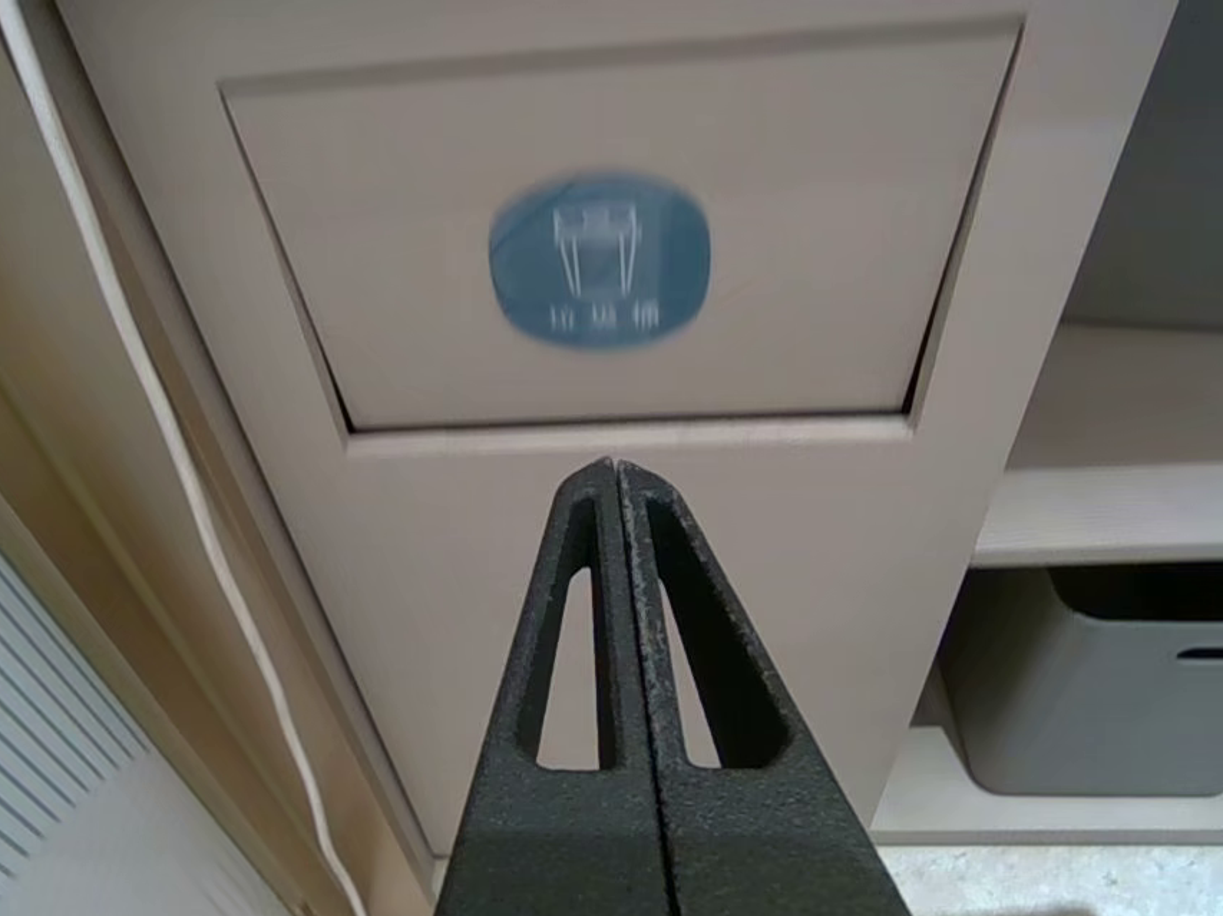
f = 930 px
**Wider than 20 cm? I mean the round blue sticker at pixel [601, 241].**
No.

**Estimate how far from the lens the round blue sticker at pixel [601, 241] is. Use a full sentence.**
The depth of the round blue sticker at pixel [601, 241] is 42.1 cm.

